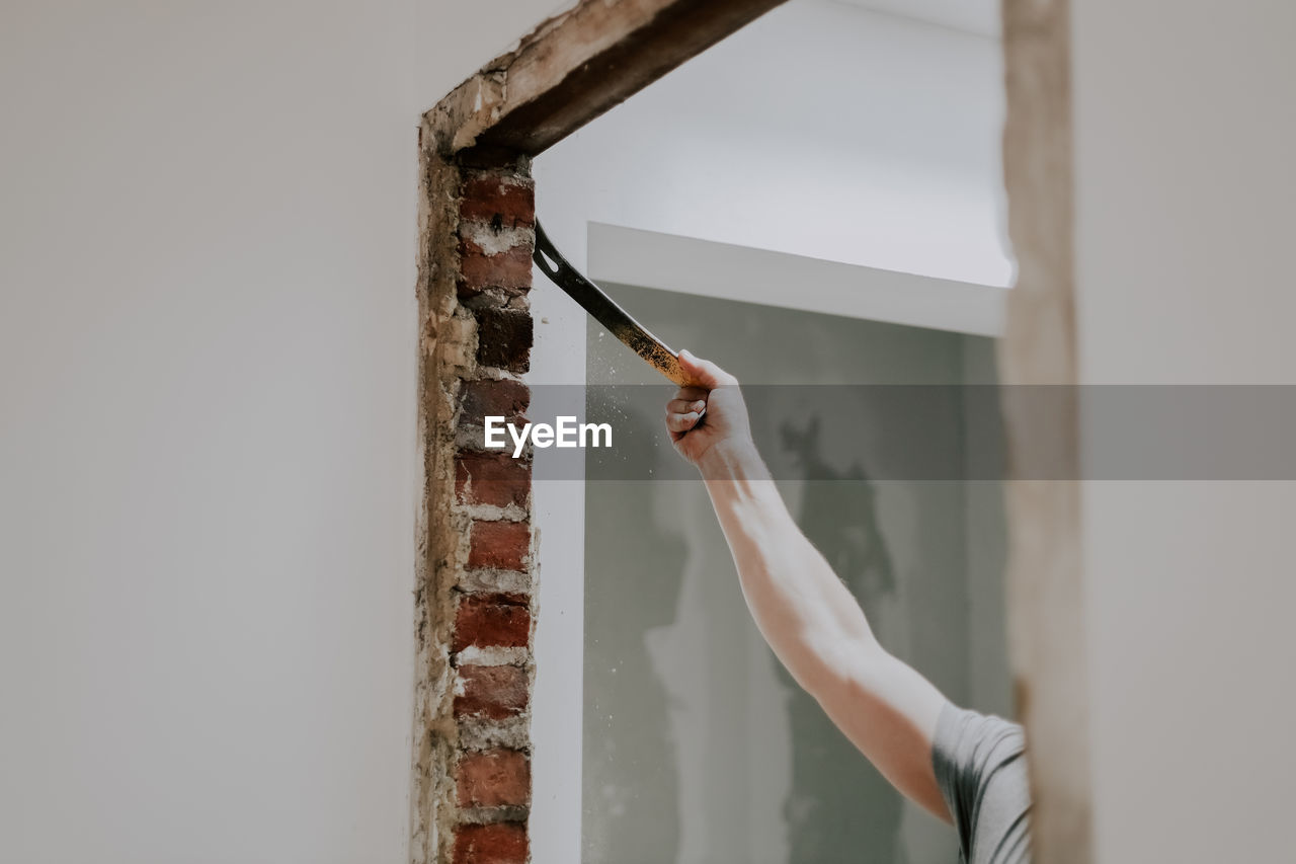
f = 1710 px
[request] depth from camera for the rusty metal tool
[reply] The scene depth at the rusty metal tool is 1.77 m.
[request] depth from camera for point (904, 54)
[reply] The scene depth at point (904, 54) is 2.32 m.
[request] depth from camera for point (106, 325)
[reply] The scene depth at point (106, 325) is 1.54 m.
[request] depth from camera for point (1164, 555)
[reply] The scene depth at point (1164, 555) is 1.12 m.
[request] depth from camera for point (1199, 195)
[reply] The scene depth at point (1199, 195) is 1.12 m.
